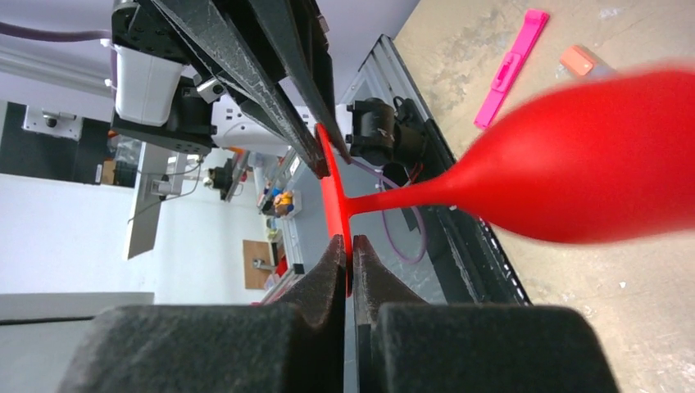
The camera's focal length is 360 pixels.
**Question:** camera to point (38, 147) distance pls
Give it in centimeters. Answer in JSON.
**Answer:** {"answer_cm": 96.4}

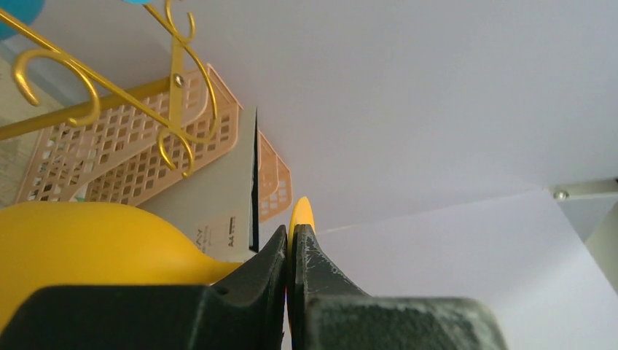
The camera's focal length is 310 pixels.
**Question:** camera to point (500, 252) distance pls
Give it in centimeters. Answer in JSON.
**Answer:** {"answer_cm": 83.6}

